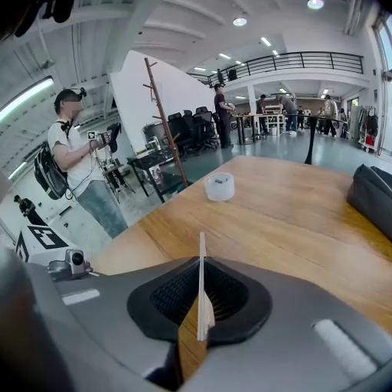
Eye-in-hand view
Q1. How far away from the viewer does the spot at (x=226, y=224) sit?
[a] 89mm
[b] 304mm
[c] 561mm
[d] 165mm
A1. b

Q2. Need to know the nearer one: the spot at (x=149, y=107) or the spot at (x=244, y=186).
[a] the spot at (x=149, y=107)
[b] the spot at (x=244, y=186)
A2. b

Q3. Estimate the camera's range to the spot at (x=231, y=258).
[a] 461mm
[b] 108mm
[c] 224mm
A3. c

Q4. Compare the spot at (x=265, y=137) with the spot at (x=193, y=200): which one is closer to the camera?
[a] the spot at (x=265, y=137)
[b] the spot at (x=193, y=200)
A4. b

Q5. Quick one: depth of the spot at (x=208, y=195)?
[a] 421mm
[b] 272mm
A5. a

